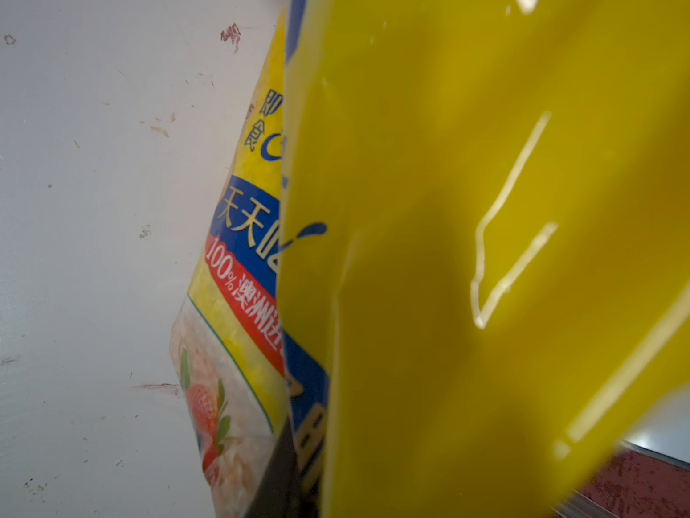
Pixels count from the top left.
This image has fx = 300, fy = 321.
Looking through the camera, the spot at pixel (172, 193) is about 187 mm away.
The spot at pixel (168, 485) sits 206 mm from the camera.
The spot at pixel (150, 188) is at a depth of 179 mm.
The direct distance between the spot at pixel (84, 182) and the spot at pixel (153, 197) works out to 35 mm.
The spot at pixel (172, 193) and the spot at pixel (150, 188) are 12 mm apart.
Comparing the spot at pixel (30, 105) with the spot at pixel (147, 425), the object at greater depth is the spot at pixel (147, 425).
